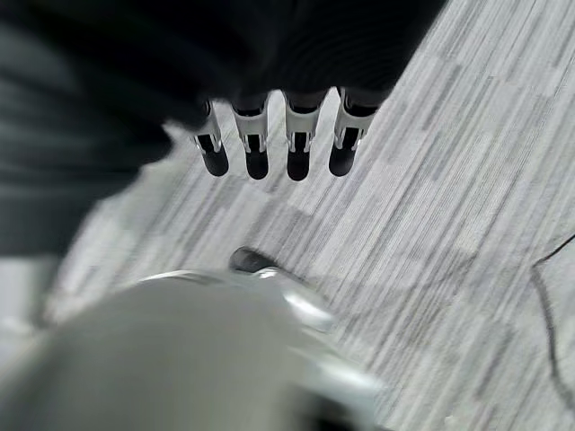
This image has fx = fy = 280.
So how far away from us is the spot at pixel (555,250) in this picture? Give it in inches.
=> approx. 21 in
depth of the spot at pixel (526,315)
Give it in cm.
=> approx. 52 cm
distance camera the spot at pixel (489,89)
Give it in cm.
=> approx. 61 cm
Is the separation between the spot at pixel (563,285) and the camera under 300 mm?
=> no
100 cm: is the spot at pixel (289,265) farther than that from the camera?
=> no
